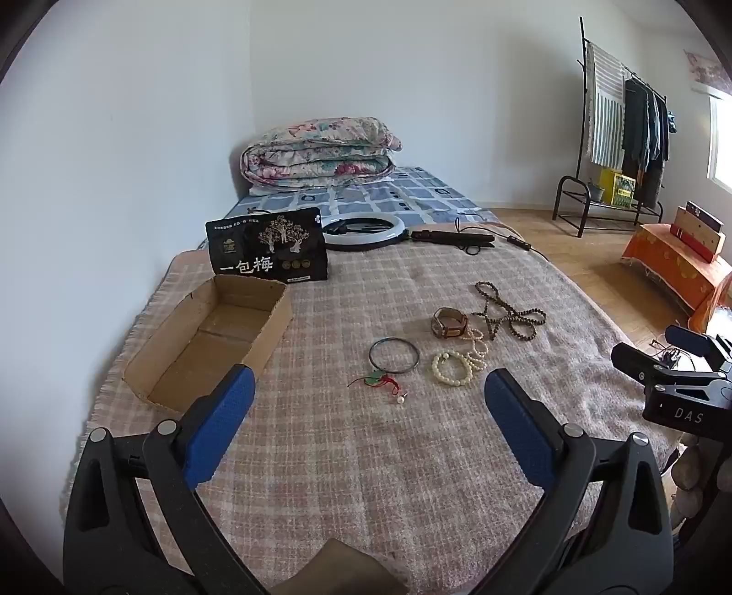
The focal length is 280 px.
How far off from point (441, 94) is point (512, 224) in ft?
3.211

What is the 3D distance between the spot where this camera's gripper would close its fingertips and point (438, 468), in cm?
21.1

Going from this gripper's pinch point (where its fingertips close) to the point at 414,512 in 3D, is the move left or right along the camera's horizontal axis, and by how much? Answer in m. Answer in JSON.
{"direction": "right", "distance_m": 0.047}

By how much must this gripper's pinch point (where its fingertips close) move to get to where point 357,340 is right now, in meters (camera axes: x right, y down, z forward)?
(-0.013, 0.043, 0.286)

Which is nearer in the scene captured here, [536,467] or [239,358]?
[536,467]

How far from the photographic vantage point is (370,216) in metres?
0.834

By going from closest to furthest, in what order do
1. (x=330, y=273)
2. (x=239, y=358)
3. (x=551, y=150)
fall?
(x=239, y=358) < (x=330, y=273) < (x=551, y=150)

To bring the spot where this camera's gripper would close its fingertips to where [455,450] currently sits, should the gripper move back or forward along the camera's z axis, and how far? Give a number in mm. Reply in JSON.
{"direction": "forward", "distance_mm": 134}

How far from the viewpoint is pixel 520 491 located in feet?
0.684

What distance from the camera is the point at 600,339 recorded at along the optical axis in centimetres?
37.3

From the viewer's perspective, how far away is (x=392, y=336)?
0.423 metres

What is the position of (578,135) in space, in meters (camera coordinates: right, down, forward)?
(1.765, -1.279, 1.590)

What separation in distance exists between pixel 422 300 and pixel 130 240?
629mm

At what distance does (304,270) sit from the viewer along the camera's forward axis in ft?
1.776

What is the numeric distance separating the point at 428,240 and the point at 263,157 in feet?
2.923

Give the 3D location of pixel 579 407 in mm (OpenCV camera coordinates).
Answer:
(289, 161, 276)

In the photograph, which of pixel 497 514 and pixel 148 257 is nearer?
pixel 497 514

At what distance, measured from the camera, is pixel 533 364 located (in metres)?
0.354

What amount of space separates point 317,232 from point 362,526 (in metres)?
0.467

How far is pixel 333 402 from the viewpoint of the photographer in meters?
0.327

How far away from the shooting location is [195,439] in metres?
0.062

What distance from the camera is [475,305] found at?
1.550ft

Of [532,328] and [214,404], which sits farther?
[532,328]

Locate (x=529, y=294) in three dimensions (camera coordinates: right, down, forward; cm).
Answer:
(32.0, 1.2, 49.1)

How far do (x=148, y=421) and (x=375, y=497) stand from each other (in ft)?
1.046

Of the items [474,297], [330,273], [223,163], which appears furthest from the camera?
[223,163]
